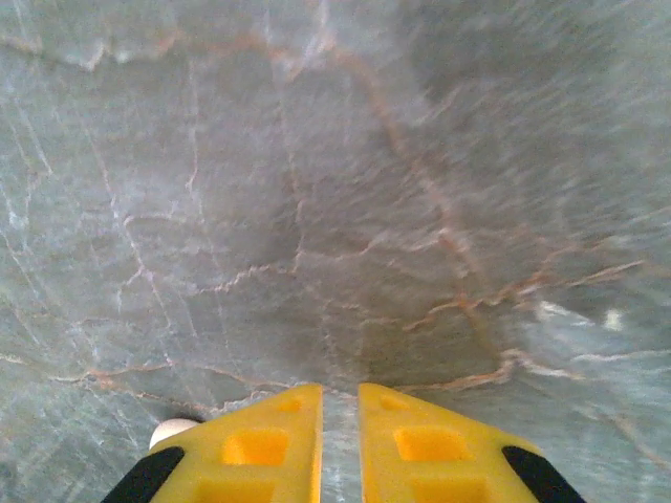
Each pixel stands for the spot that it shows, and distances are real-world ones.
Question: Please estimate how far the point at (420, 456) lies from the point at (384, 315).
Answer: 26 millimeters

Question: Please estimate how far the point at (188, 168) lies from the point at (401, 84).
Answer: 45 millimeters

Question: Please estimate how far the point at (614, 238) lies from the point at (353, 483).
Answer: 95 millimeters

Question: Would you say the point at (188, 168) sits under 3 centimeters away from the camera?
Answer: No

